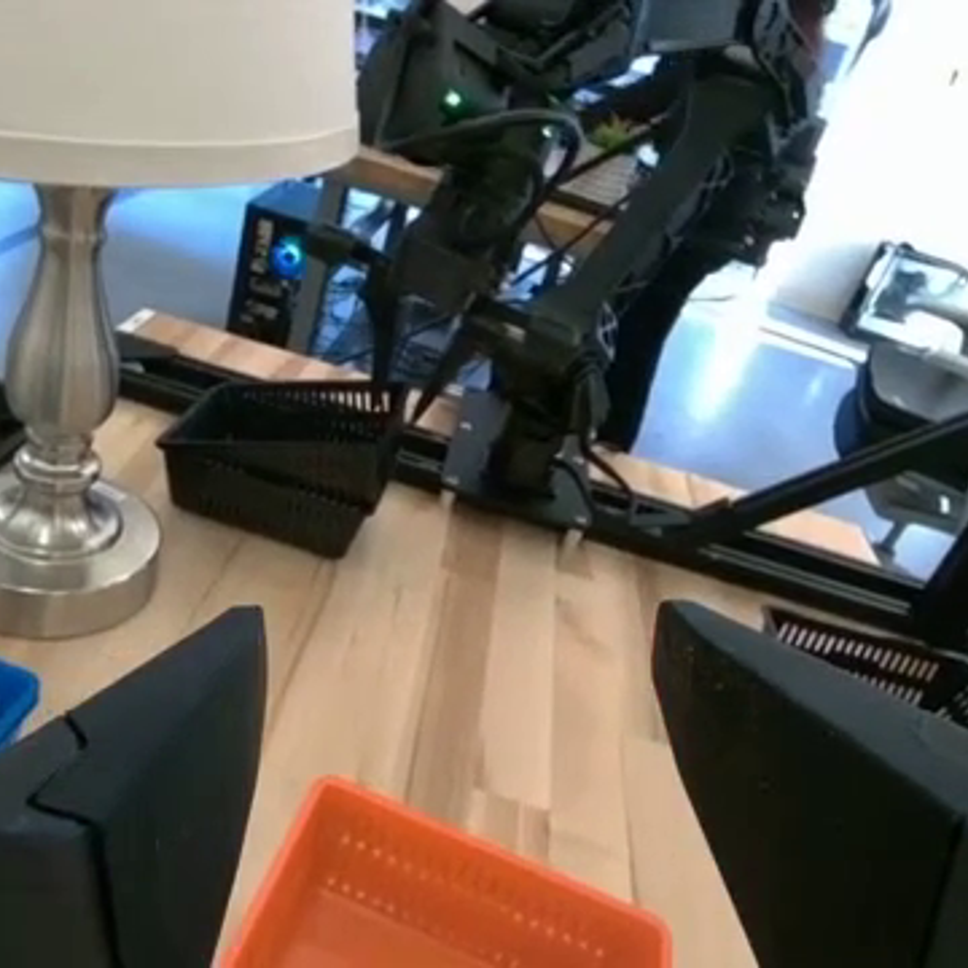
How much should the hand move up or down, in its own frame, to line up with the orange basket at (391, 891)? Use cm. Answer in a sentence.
Move 23.7 cm down.

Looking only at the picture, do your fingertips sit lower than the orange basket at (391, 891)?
No.

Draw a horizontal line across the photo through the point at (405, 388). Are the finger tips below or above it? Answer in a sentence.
In the photo, the finger tips are below the point at (405, 388).

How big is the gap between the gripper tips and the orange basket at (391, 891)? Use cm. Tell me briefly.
About 31.0 cm.

